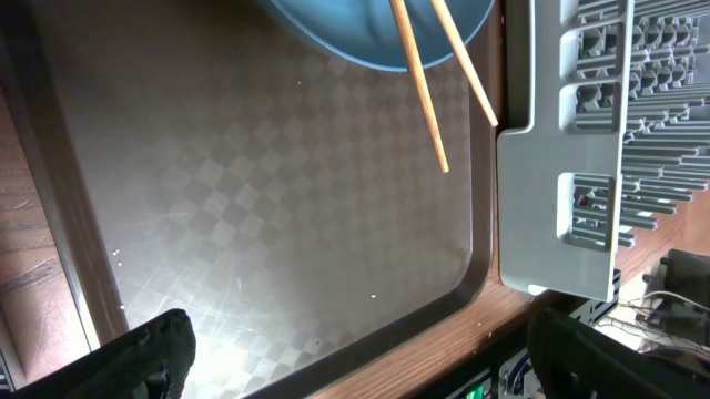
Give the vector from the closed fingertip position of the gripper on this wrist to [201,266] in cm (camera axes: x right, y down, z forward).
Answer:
(-8.6, 0.3, 10.5)

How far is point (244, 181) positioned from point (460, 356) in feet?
0.924

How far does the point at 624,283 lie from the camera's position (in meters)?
0.563

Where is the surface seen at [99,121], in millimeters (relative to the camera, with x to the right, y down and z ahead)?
(-119, -36, 165)

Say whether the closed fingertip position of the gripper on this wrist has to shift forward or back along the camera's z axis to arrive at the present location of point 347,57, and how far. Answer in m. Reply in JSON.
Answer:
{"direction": "forward", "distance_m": 0.080}

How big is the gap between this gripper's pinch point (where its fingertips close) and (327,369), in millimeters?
185

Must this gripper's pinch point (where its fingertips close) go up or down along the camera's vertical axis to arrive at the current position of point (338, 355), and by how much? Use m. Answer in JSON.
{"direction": "down", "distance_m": 0.081}

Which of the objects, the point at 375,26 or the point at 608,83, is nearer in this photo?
the point at 375,26

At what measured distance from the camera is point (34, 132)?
15.2cm

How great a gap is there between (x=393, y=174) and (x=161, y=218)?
15.6cm

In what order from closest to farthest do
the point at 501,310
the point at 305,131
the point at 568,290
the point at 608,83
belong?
1. the point at 305,131
2. the point at 608,83
3. the point at 568,290
4. the point at 501,310

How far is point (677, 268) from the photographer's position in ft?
8.698

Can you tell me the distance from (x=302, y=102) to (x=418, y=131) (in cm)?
9.9

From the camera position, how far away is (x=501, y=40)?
12.54 inches

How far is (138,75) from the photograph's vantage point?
6.72 inches

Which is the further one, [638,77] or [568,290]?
[638,77]

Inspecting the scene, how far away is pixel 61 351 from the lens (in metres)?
0.172

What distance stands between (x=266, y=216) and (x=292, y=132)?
5.3 cm

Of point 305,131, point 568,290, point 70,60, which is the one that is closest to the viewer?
point 70,60

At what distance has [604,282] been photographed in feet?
0.981

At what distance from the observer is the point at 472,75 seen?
0.710 feet

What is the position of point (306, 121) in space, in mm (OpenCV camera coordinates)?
(-32, -49, 224)

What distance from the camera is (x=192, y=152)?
0.190m

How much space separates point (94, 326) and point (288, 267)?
104 millimetres

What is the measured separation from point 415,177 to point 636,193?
0.318m

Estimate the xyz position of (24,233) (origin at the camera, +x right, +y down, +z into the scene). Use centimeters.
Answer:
(-14.7, 1.5, 15.8)

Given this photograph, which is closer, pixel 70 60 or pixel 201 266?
pixel 70 60
